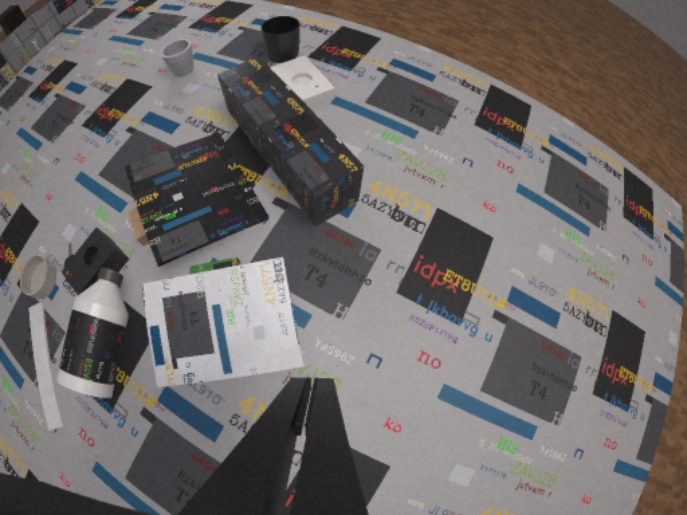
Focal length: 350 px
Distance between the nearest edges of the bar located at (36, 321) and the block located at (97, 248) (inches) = 3
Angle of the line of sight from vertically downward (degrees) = 21
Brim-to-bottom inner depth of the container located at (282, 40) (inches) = 2
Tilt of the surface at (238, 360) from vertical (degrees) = 81
